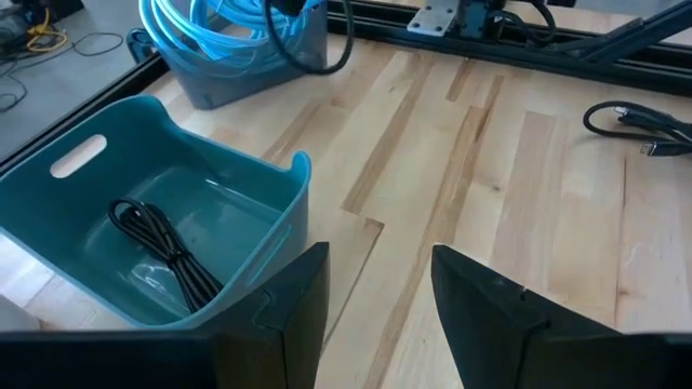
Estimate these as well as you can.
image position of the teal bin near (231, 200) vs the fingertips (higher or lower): higher
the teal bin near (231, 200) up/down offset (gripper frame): 5.6 cm down
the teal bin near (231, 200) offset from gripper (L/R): 11.8 cm to the left
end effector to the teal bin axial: 20.4 cm
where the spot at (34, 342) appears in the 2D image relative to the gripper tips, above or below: below
